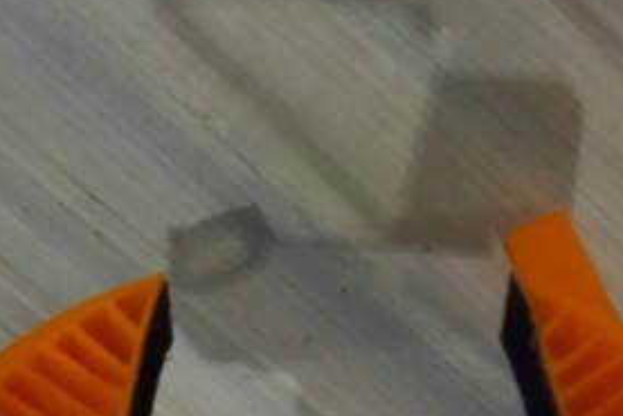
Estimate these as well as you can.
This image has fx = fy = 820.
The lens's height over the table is 24.7 centimeters.
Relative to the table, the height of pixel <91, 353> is 11.8 centimeters.
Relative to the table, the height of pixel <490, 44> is 0.0 centimeters.
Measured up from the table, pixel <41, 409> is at 13.3 centimeters.
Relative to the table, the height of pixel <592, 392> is 11.9 centimeters.
